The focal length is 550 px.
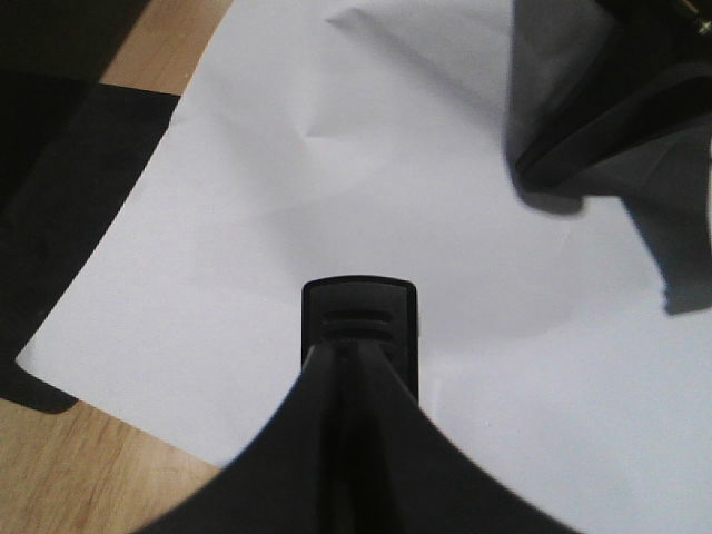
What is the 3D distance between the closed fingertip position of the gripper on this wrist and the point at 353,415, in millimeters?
26

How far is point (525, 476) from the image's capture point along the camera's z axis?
0.661ft

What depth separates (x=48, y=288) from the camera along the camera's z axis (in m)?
0.277

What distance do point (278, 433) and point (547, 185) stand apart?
21.0 cm

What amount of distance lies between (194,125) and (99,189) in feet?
0.209

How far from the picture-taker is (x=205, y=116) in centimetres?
32.3

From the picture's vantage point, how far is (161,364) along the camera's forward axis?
251mm

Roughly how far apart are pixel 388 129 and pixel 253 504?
25.1 cm

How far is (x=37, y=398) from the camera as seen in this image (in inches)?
9.88

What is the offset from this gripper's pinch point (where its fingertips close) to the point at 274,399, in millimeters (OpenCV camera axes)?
(-28, 35, 114)

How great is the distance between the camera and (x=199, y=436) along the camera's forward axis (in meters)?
0.233

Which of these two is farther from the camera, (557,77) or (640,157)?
(640,157)

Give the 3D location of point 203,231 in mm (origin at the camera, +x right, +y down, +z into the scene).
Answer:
(-70, -8, 280)

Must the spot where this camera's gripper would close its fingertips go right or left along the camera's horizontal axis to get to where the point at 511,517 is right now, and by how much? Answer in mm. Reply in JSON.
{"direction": "right", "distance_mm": 18}

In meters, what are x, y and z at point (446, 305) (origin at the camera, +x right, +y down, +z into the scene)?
(0.046, 0.025, 0.238)

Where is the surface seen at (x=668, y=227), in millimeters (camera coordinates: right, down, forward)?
(140, -8, 235)

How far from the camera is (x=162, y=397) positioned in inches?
9.59

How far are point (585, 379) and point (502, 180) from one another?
9.8cm

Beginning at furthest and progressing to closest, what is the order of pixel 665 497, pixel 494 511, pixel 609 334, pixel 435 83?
1. pixel 435 83
2. pixel 609 334
3. pixel 665 497
4. pixel 494 511

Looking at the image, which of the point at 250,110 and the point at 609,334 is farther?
the point at 250,110

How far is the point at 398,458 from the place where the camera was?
0.074 metres

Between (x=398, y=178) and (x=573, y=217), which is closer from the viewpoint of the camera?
(x=573, y=217)

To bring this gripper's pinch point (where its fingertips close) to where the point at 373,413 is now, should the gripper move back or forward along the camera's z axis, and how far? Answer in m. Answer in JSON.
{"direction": "back", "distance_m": 0.034}

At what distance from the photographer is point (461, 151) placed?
0.908ft

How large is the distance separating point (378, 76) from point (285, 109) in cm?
5.8

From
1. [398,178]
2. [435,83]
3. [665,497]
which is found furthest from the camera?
[435,83]

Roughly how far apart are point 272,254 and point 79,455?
0.121 meters
